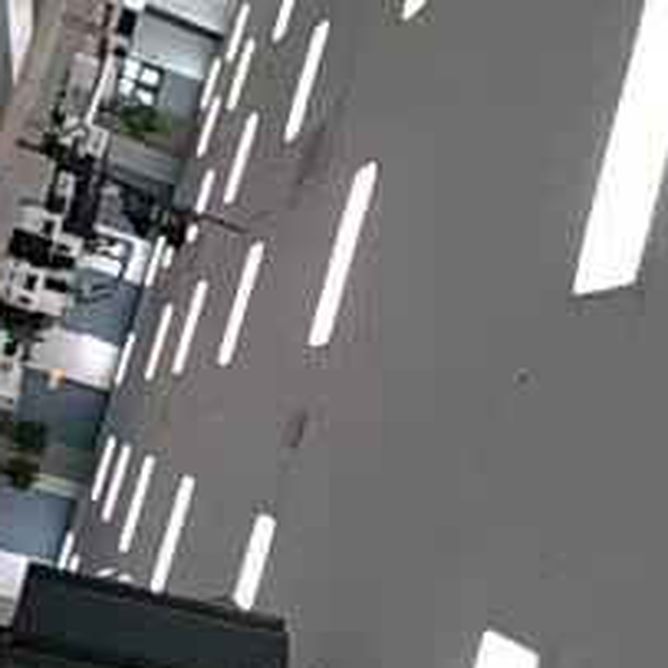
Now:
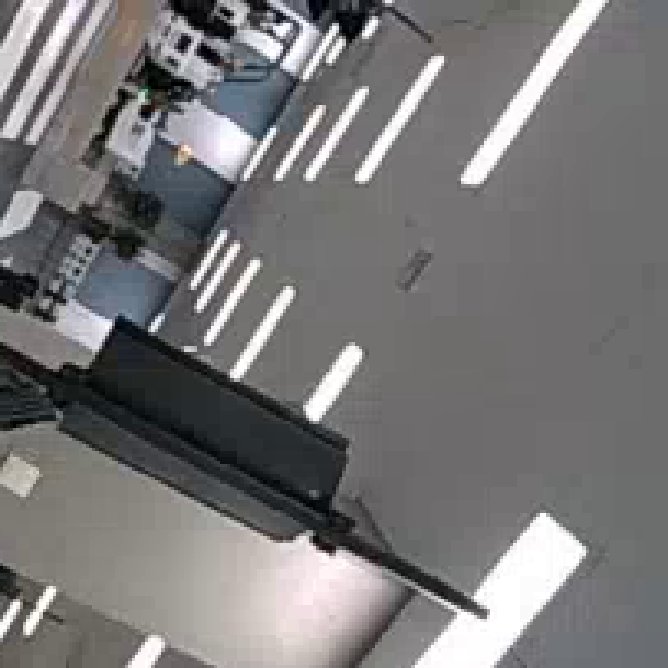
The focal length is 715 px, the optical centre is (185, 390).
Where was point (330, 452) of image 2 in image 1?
[271, 637]
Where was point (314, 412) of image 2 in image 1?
[245, 598]
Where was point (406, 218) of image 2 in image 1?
[273, 387]
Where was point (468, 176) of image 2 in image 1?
[314, 337]
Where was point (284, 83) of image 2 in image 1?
[131, 293]
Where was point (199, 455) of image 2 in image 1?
out of view
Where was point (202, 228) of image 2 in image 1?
[89, 440]
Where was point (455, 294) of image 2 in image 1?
[338, 444]
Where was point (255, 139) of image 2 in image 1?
[117, 347]
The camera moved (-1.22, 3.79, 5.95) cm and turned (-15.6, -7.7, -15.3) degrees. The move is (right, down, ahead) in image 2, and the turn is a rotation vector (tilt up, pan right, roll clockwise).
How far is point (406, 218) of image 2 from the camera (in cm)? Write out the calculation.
In image 1: (273, 387)
Lens distortion: small
Corrected for the turn = (273, 387) rotated by (15.6, 7.7, 15.3) degrees = (402, 225)
Disparity in y = 225 − 218 = 7 px, too small to triangulate
Depth ≈ 472.3 cm
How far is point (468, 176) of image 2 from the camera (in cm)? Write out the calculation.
In image 1: (314, 337)
Lens distortion: small
Corrected for the turn = (314, 337) rotated by (15.6, 7.7, 15.3) degrees = (464, 183)
Disparity in y = 183 − 176 = 7 px, too small to triangulate
Depth ≈ 409.3 cm
